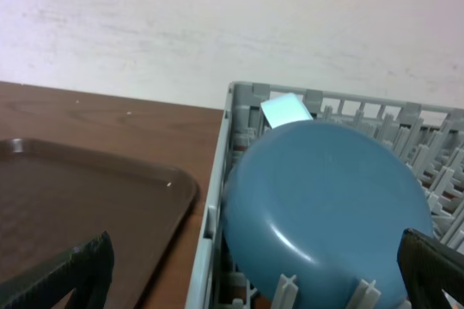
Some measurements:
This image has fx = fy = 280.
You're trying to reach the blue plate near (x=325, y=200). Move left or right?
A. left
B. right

B.

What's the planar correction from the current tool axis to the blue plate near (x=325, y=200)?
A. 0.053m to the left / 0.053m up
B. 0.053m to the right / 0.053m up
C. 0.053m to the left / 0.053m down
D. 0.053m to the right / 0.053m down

D.

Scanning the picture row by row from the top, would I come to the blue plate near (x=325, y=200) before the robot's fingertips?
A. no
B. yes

B.

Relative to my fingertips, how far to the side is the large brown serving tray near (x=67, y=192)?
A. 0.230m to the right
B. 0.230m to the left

B.

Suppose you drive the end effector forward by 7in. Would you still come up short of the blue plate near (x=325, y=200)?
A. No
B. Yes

A.

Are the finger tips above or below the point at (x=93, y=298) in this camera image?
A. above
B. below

A.

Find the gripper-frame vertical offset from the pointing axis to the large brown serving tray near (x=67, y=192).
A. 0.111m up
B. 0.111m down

B.

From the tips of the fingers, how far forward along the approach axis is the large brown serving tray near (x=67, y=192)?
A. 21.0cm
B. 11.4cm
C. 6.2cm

A.

